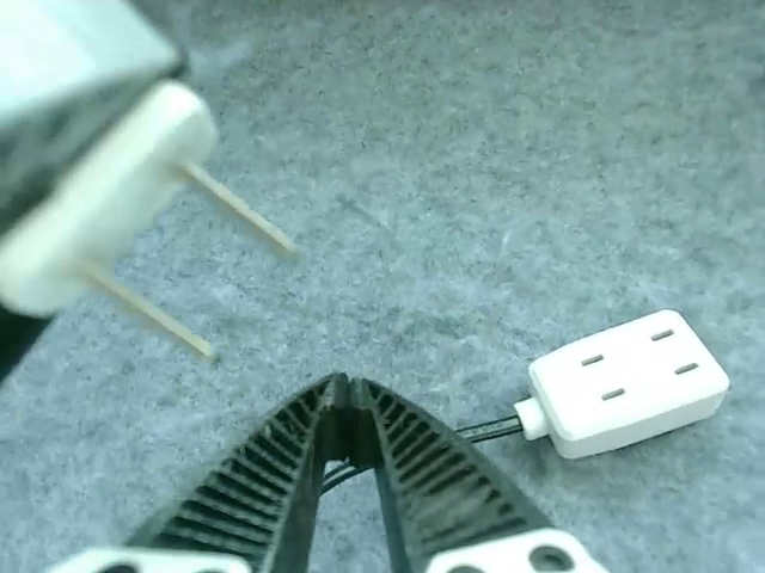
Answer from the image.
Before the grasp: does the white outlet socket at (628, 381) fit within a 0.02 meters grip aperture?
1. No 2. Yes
1
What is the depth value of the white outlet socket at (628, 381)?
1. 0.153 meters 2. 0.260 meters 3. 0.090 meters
1
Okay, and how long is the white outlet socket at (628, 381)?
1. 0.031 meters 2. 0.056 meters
2
